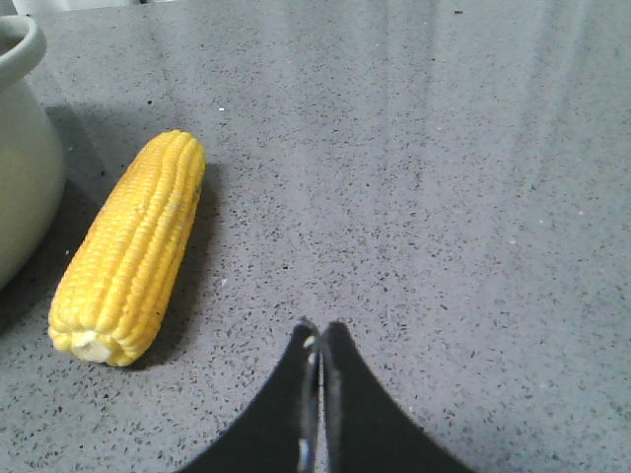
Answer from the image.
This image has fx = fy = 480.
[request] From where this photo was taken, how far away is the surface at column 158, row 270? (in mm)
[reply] 239 mm
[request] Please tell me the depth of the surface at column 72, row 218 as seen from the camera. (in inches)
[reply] 12.6 in
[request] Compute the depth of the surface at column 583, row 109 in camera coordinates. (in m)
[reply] 0.368 m
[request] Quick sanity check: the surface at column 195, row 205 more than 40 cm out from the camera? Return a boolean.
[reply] false
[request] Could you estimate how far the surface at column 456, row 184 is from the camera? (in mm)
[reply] 318 mm
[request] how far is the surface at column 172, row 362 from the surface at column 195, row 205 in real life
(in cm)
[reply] 9.7 cm
